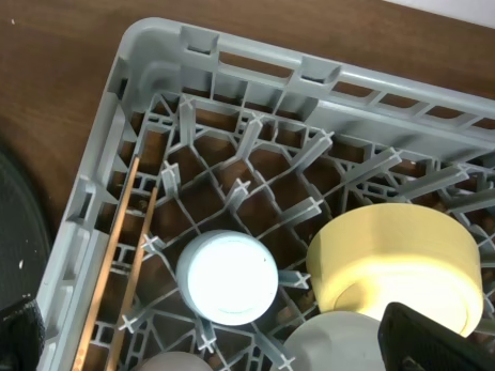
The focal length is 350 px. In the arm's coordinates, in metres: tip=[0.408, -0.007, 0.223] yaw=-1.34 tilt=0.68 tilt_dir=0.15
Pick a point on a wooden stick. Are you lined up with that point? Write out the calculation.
Wooden stick: pixel (134, 269)
Going straight down, the gripper lands at: (193, 297)
Offset right in the picture ≈ -0.049 m
Offset up in the picture ≈ 0.019 m
Picture right, in the arm's axes = (cos(yaw), sin(yaw)) = (cos(-1.34), sin(-1.34)) = (0.229, -0.973)
Picture up, in the arm's axes = (-sin(yaw), cos(yaw)) = (0.973, 0.229)
Move = offset right × picture right + offset up × picture up = -0.049 × (0.229, -0.973) + 0.019 × (0.973, 0.229) = (0.007, 0.052) m
Target = tip + move = (0.408, -0.007) + (0.007, 0.052) = (0.415, 0.045) m
Distance to move = √(0.007² + 0.052²) = 0.052 m
Lined up (within 0.02 m)? 0.052 ≥ 0.02, so no
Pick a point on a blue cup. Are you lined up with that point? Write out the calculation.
Blue cup: pixel (227, 279)
Going straight down, the gripper lands at: (193, 297)
Offset right in the picture ≈ 0.020 m
Offset up in the picture ≈ 0.011 m
Picture right, in the arm's axes = (cos(yaw), sin(yaw)) = (cos(-1.34), sin(-1.34)) = (0.229, -0.973)
Picture up, in the arm's axes = (-sin(yaw), cos(yaw)) = (0.973, 0.229)
Move = offset right × picture right + offset up × picture up = 0.020 × (0.229, -0.973) + 0.011 × (0.973, 0.229) = (0.015, -0.017) m
Target = tip + move = (0.408, -0.007) + (0.015, -0.017) = (0.423, -0.024) m
Distance to move = √(0.015² + (-0.017)²) = 0.023 m
Lined up (within 0.02 m)? 0.023 ≥ 0.02, so no
